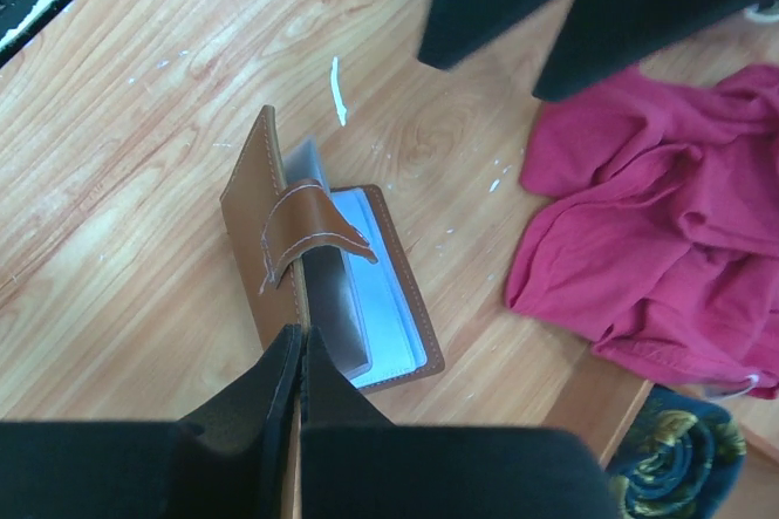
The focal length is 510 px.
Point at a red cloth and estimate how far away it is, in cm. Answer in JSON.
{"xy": [668, 264], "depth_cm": 28.4}
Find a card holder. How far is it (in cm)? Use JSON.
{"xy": [327, 278], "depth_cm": 17.4}
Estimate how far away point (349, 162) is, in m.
0.267
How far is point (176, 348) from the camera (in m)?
0.258
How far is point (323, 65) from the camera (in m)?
0.255
